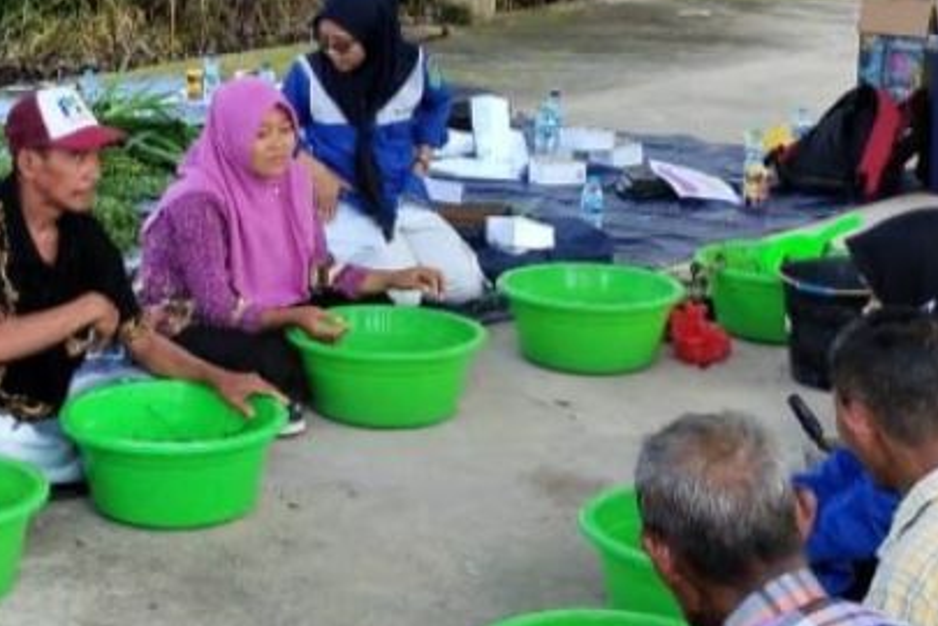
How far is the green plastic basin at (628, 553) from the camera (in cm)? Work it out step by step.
Edges: (619, 484), (670, 621)
Actual span ≈ 25.3 cm
Apparent span = √((670 - 619)² + (621 - 484)²) = 146 px
Focal length ≈ 2270 px
Depth = focal length × actual span / apparent span = 2270 × 25.3 / 146 = 393.4 cm
